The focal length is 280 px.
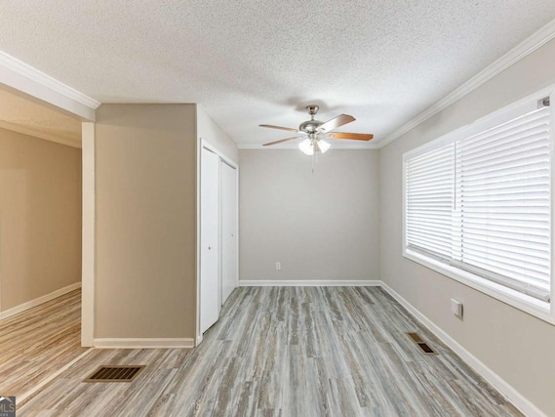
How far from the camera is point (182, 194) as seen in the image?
9.42 feet

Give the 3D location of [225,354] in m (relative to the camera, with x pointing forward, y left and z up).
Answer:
(2.72, 0.51, -1.42)

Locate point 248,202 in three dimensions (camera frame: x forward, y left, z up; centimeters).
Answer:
(503, 54, 10)

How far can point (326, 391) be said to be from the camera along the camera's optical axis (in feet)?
7.15

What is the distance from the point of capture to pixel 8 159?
11.8 ft

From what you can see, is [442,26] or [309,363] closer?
[442,26]

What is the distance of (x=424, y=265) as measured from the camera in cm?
342

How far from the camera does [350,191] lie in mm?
5091

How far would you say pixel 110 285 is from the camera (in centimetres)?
283

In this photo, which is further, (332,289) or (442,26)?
(332,289)

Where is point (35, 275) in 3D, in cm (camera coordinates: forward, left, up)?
(394, 354, -99)

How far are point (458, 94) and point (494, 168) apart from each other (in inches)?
32.5

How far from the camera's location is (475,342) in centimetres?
252

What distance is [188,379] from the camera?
91.0 inches

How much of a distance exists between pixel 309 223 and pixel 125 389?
11.8 feet

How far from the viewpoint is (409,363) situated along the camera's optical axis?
8.46 feet

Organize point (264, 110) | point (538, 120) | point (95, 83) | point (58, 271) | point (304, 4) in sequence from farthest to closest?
point (58, 271) > point (264, 110) > point (95, 83) > point (538, 120) > point (304, 4)

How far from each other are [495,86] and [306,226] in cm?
327

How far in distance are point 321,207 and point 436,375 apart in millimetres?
3067

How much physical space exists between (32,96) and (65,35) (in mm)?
848

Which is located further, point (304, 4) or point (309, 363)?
point (309, 363)

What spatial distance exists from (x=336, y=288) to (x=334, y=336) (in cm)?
187

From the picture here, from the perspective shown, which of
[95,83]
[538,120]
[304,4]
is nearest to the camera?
[304,4]
